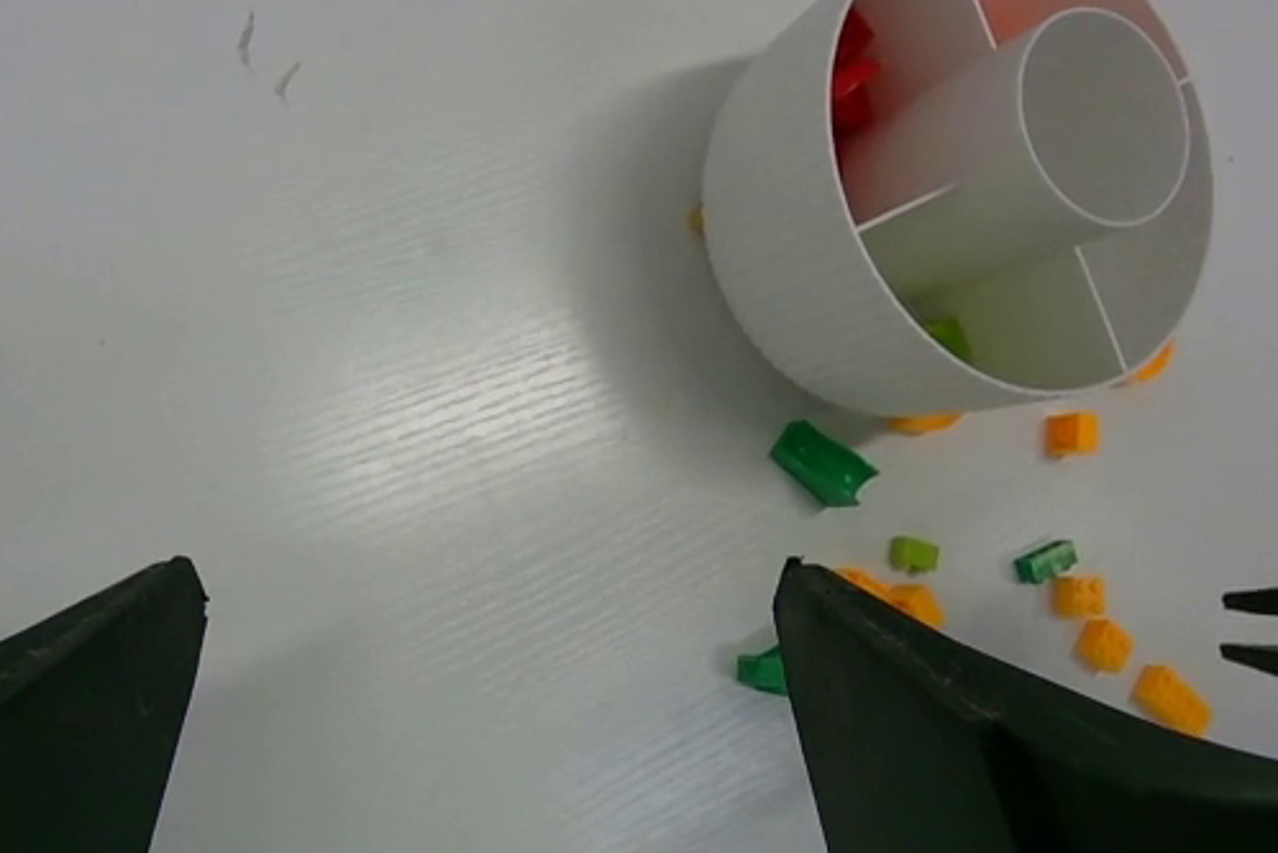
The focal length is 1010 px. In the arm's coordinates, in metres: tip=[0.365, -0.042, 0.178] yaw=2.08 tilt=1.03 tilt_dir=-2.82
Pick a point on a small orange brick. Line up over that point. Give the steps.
Small orange brick: pixel (1166, 692)
Where the gripper would land: (342, 594)
Error right in the picture ~ 0.338 m
Error up in the picture ~ -0.043 m
Picture right, in the arm's axes = (cos(yaw), sin(yaw)) = (cos(2.08), sin(2.08)) = (-0.487, 0.873)
Picture up, in the arm's axes = (-sin(yaw), cos(yaw)) = (-0.873, -0.487)
Move = error right * picture right + error up * picture up = 0.338 * (-0.487, 0.873) + (-0.043) * (-0.873, -0.487) = (-0.127, 0.316) m
Goal = tip + move = (0.365, -0.042) + (-0.127, 0.316) = (0.238, 0.274) m
Distance to move = sqrt((-0.127)**2 + 0.316**2) = 0.341 m
Lined up before the move (within 0.02 m)? 0.341 >= 0.02, so no
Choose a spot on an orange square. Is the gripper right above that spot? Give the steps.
Orange square: pixel (1079, 595)
Where the gripper would land: (342, 594)
Error right in the picture ~ 0.293 m
Error up in the picture ~ -0.003 m
Picture right, in the arm's axes = (cos(yaw), sin(yaw)) = (cos(2.08), sin(2.08)) = (-0.487, 0.873)
Picture up, in the arm's axes = (-sin(yaw), cos(yaw)) = (-0.873, -0.487)
Move = error right * picture right + error up * picture up = 0.293 * (-0.487, 0.873) + (-0.003) * (-0.873, -0.487) = (-0.140, 0.257) m
Goal = tip + move = (0.365, -0.042) + (-0.140, 0.257) = (0.225, 0.215) m
Distance to move = sqrt((-0.140)**2 + 0.257**2) = 0.293 m
Lined up (within 0.02 m)? 0.293 >= 0.02, so no
